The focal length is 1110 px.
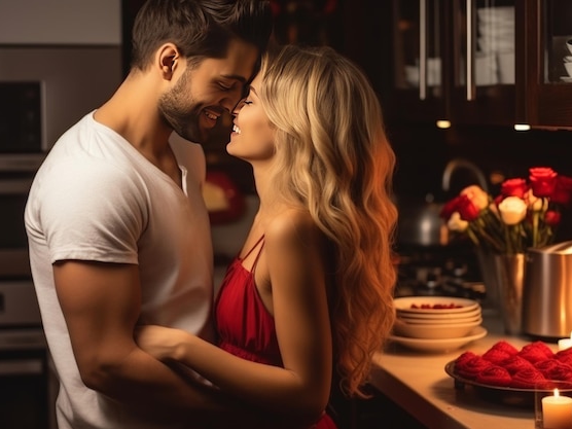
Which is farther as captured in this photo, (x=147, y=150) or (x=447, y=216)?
(x=447, y=216)

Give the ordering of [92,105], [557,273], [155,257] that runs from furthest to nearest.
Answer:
[92,105] > [557,273] > [155,257]

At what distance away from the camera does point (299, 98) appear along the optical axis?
1.96 meters

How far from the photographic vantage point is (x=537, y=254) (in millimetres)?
2624

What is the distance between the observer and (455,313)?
8.58 ft

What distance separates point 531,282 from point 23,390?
150 cm

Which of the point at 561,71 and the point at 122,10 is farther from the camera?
the point at 122,10

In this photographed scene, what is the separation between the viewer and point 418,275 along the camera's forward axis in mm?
3342

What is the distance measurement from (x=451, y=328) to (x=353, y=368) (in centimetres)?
52

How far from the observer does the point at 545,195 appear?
8.78 ft

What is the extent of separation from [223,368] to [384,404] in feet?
3.41

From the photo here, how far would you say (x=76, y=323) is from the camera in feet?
5.88

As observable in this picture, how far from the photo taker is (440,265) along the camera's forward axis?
11.3 ft

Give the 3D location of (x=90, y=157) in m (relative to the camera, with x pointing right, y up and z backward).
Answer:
(-0.33, 0.09, -1.86)

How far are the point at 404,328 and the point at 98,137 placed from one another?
1.02 meters

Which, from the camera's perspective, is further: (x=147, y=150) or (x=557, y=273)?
(x=557, y=273)

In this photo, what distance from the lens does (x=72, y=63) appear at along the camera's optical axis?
3.11 m

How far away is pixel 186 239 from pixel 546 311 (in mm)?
1053

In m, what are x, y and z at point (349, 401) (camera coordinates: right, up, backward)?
(0.17, -0.49, -2.92)

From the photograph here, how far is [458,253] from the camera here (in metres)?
3.58

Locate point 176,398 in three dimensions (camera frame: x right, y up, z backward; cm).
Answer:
(-19, -31, -189)

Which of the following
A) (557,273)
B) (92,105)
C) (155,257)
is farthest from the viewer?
(92,105)

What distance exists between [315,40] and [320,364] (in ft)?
6.61
